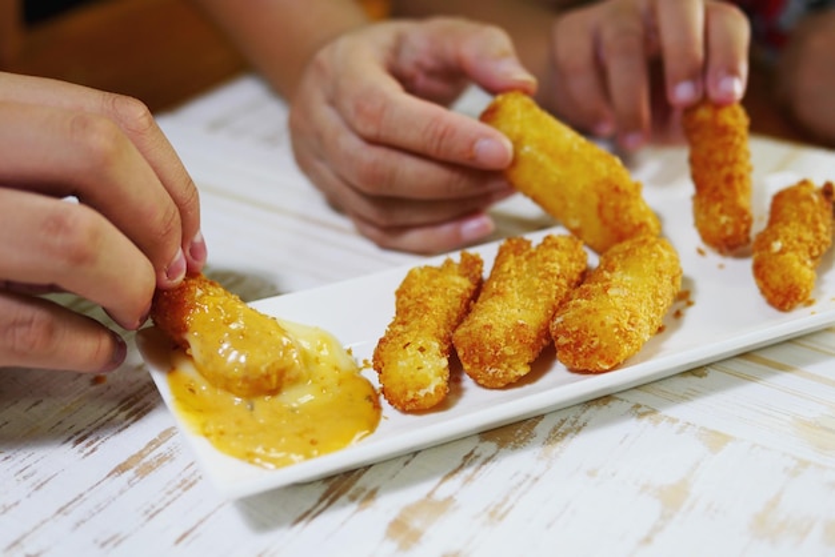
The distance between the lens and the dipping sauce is 364 mm.
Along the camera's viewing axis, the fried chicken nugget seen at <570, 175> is 451 mm out.
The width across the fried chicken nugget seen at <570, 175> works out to 28 mm.
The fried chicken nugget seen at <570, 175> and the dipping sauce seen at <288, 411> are 144 mm apart.
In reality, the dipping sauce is 55 mm wide.
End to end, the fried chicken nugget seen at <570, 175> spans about 73 mm.
